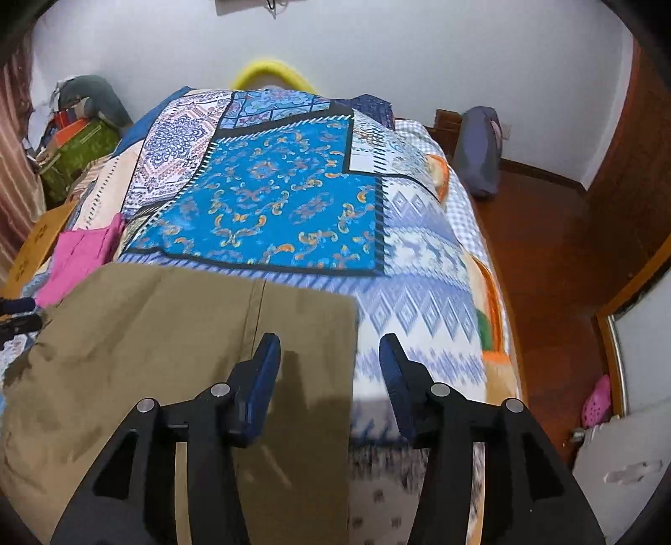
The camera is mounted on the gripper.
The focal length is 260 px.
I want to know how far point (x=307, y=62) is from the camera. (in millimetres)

878 mm

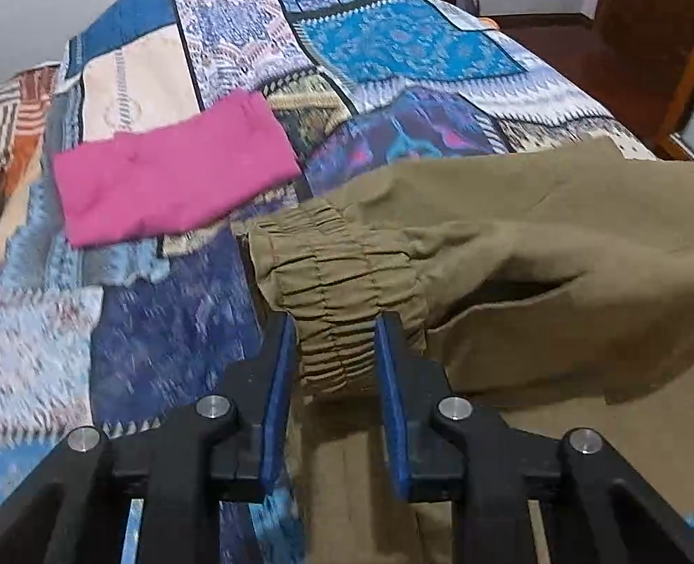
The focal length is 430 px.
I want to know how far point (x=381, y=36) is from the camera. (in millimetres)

524 mm

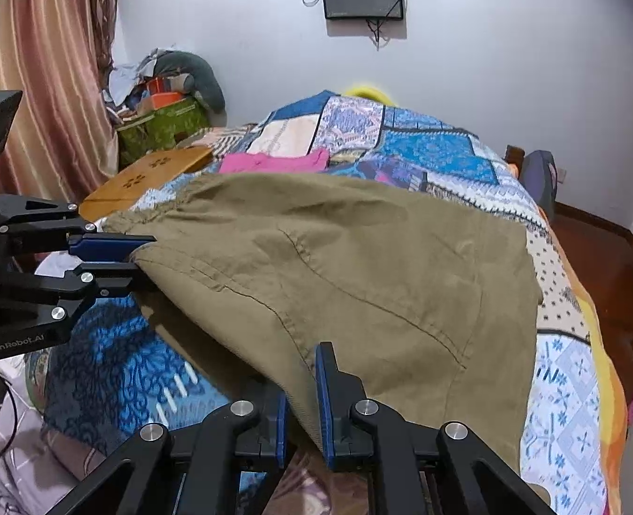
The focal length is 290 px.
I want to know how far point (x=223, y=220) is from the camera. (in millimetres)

226 mm

